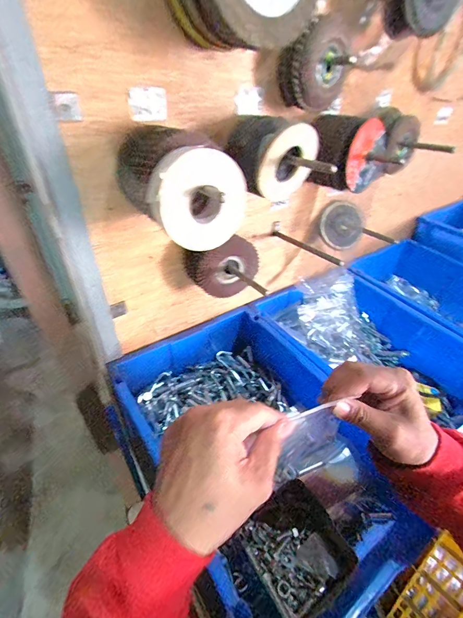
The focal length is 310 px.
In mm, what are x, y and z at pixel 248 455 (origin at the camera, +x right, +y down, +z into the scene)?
(14, 114, 240)

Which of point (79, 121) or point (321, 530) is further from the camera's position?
point (321, 530)

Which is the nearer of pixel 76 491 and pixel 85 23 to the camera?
pixel 85 23

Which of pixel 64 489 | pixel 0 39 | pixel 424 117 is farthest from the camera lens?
pixel 64 489

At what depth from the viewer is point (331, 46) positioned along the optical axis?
0.376 meters

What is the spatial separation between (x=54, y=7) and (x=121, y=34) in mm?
56

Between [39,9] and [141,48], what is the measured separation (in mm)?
87

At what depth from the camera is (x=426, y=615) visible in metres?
0.548

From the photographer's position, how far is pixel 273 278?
0.668 m

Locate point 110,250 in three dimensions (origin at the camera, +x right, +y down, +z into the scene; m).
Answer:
(-0.163, -0.078, 0.413)

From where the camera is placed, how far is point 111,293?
442 mm

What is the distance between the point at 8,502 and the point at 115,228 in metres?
1.599

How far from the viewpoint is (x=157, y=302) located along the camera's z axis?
19.89 inches

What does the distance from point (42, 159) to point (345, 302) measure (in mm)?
616

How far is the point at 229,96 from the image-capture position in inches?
15.32

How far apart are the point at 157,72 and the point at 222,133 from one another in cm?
10.4

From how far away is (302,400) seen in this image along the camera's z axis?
0.547 meters

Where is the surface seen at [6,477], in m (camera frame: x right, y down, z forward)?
(-1.037, 0.777, 1.414)

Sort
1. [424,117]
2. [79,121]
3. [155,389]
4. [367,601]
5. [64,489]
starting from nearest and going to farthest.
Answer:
[79,121], [367,601], [155,389], [424,117], [64,489]

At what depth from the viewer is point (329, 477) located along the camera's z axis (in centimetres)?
46.6

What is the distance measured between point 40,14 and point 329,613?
663mm

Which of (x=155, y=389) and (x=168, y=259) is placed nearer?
(x=168, y=259)

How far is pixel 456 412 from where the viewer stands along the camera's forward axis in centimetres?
61.6
